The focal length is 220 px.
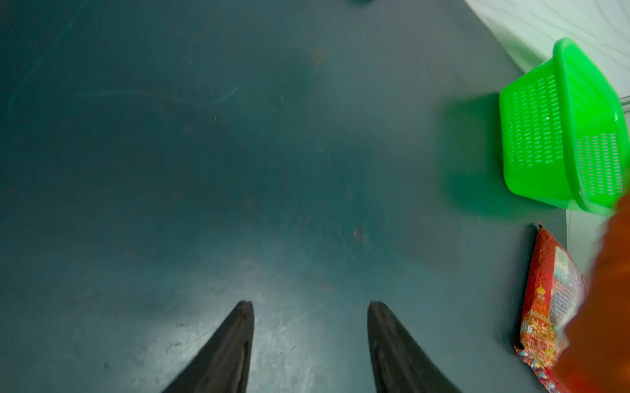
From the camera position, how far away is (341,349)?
0.213 m

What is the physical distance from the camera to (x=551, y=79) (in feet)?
1.109

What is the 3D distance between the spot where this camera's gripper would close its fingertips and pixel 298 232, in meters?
0.112

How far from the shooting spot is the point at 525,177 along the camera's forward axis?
14.24 inches

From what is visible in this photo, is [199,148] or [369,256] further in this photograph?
[369,256]

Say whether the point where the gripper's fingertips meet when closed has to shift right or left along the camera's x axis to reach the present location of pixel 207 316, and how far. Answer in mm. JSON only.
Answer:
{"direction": "left", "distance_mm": 79}

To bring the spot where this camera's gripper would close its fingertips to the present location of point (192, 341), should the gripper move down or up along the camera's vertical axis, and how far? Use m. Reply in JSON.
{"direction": "down", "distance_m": 0.051}

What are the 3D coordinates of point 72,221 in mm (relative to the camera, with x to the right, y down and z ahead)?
(-149, 17, 136)

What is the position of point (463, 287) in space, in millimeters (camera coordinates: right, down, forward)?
(212, 125, 309)

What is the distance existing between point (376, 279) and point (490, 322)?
23.3 centimetres

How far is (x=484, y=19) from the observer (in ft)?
1.405

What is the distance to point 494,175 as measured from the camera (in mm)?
382

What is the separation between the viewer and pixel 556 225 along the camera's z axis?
0.478 m

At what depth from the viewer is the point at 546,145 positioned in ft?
1.100

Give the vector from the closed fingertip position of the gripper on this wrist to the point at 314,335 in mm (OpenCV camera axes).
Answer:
(2, 73, 107)

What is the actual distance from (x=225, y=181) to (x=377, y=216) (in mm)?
164

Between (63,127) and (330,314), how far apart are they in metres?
0.241

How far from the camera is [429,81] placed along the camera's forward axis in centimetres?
32.2

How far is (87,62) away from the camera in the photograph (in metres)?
0.147

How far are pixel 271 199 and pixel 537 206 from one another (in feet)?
1.807

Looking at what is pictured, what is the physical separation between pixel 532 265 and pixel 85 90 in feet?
2.073

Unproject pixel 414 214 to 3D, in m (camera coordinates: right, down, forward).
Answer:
(0.129, 0.026, 0.279)

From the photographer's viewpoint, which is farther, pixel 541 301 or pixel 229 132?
pixel 541 301

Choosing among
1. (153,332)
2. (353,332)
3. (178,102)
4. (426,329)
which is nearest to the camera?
(153,332)

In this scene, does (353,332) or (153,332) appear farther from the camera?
(353,332)

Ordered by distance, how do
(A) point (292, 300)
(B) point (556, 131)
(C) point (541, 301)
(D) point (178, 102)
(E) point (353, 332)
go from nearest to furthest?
(D) point (178, 102)
(A) point (292, 300)
(E) point (353, 332)
(B) point (556, 131)
(C) point (541, 301)

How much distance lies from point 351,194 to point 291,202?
7.0 cm
